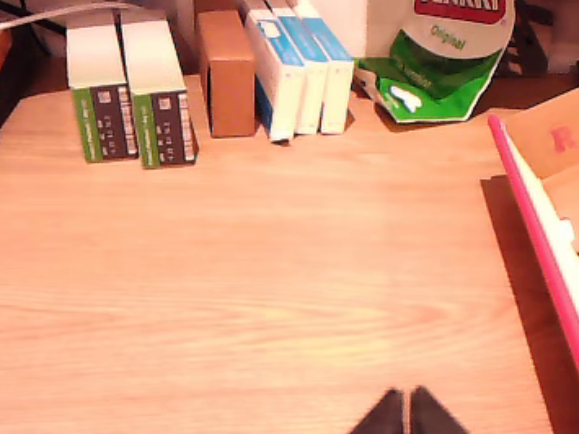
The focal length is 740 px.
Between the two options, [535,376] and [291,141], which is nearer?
[535,376]

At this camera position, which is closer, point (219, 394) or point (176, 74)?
point (219, 394)

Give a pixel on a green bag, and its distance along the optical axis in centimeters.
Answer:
(444, 51), 57.8 centimeters

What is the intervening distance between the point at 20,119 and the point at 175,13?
16.0cm

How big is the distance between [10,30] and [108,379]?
37.4 centimetres

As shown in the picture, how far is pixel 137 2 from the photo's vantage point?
2.024ft

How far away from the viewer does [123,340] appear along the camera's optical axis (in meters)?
0.34

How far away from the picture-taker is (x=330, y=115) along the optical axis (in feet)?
1.70

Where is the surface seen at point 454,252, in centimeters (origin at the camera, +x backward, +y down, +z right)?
(-39.3, 1.9, 8.9)

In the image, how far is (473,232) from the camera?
16.11 inches

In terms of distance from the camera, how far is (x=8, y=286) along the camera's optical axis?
14.86 inches

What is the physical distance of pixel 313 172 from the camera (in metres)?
0.48

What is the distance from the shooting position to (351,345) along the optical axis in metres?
0.33

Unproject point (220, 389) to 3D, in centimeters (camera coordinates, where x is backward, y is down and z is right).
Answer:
(-31.1, 7.2, -2.8)

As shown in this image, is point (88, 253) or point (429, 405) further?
point (88, 253)

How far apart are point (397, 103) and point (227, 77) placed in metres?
0.12

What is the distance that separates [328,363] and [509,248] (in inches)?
5.33

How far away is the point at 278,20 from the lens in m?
0.57
